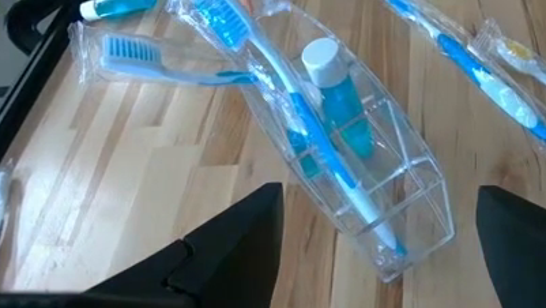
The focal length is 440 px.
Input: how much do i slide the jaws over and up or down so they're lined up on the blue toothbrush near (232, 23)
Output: Jog 0.059m left and 0.034m up.
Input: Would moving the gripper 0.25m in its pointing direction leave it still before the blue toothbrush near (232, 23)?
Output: no
